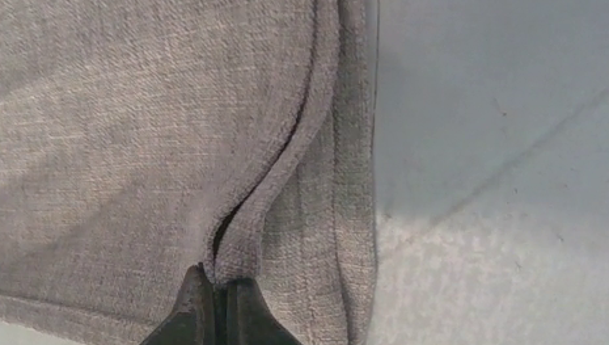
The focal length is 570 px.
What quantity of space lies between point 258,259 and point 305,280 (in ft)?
0.09

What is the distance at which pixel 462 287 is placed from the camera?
0.15 meters

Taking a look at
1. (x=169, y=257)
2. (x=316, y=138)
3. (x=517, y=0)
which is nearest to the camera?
(x=517, y=0)

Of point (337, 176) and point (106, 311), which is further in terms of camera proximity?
point (106, 311)

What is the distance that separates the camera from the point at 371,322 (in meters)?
0.17

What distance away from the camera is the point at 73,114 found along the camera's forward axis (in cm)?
17.0

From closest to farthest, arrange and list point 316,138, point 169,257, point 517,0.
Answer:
point 517,0, point 316,138, point 169,257

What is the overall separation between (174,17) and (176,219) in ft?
0.20

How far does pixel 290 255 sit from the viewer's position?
161 mm

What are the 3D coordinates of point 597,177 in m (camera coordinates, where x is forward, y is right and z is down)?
(0.133, 0.063, 0.002)

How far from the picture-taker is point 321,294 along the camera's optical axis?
0.540 feet

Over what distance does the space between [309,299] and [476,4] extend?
3.50 inches

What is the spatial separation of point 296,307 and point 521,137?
0.252ft

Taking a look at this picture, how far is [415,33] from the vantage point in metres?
0.13

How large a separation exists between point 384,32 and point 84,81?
3.49 inches

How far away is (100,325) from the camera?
203mm

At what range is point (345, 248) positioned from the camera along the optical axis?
0.16 m

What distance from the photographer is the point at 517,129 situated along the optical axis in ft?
0.44

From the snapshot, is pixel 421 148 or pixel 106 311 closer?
pixel 421 148

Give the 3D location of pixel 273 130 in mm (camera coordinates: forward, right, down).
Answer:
(146, -8, -11)

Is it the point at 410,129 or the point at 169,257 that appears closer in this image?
the point at 410,129

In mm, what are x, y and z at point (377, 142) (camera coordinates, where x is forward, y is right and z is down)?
(146, 18, -7)

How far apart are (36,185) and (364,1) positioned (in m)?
0.13
